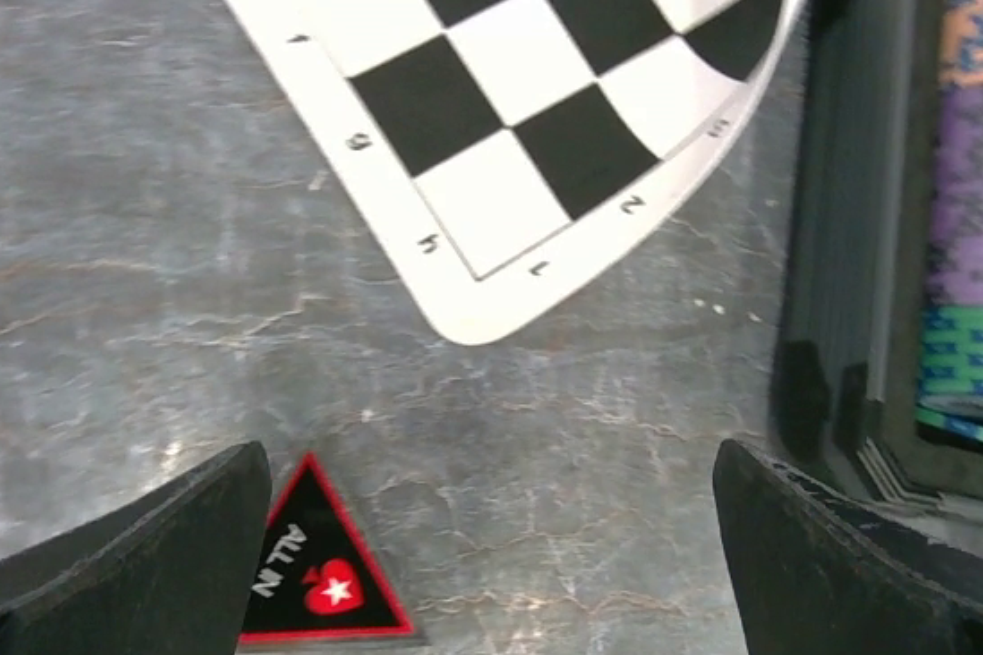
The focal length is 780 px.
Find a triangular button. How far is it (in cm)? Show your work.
Position in the image: (323, 593)
Opposite edges: (314, 456), (328, 642)
Span in the image = √((328 − 314)² + (642 − 456)²) = 187 px
True span ≈ 5.1 cm
Depth = focal length × true span ÷ span in the image = 780 × 5.1 ÷ 187 = 21.3 cm
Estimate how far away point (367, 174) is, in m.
0.236
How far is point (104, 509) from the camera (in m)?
0.208
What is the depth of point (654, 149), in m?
0.258
